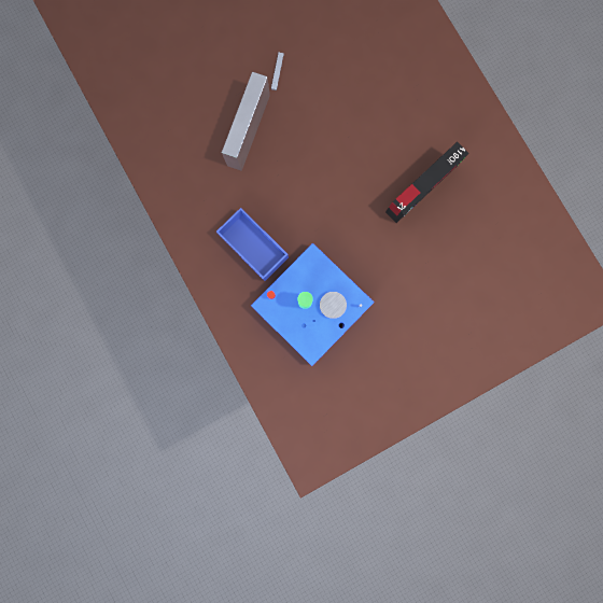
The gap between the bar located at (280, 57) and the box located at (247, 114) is 13 millimeters.
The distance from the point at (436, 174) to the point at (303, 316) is 354 millimeters.
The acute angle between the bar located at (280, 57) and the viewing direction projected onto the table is 12 deg.
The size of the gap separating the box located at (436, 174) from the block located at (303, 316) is 148 millimeters.
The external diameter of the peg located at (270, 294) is 14 millimeters.
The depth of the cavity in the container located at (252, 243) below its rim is 30 millimeters.
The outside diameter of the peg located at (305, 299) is 26 millimeters.
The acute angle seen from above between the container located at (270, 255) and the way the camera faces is 44 deg.
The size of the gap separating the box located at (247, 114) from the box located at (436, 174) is 293 millimeters.
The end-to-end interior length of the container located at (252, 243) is 119 millimeters.
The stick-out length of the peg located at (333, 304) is 12 millimeters.
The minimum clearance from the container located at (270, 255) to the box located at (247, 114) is 84 millimeters.
